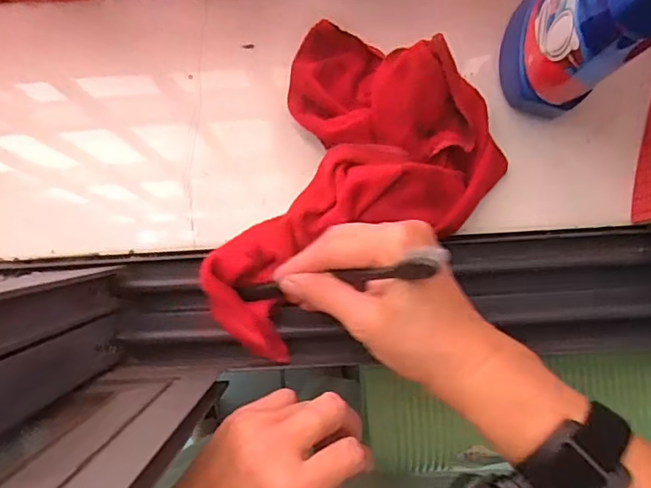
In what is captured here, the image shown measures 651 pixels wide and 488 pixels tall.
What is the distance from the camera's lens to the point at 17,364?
9.88 inches

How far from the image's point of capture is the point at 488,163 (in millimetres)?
372

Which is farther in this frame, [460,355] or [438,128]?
[438,128]

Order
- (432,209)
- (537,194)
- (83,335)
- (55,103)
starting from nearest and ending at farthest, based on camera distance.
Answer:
(83,335)
(432,209)
(537,194)
(55,103)

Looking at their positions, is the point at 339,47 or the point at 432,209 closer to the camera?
the point at 432,209

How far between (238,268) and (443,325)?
148 millimetres

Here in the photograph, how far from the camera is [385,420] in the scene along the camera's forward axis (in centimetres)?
43.8

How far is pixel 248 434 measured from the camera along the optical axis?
286 millimetres

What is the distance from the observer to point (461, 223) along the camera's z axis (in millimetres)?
380

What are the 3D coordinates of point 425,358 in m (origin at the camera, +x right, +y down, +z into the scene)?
(0.051, 0.058, 0.278)

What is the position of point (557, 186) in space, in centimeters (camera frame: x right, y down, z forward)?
(16.2, -4.0, 38.2)

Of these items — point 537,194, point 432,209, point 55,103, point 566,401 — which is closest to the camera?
point 566,401

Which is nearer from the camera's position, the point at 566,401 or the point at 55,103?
the point at 566,401

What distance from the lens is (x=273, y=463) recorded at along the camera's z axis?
27.1 centimetres

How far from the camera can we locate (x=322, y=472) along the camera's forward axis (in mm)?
274

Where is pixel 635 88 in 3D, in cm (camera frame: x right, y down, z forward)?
(21.4, -10.8, 37.8)

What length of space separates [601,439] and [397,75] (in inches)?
9.44

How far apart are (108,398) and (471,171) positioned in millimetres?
263

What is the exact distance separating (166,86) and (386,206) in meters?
0.427

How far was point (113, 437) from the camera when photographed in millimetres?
238

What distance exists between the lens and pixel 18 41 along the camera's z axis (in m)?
0.564

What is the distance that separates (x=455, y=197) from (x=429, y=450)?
21.7cm

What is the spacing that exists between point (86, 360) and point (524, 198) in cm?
30.4
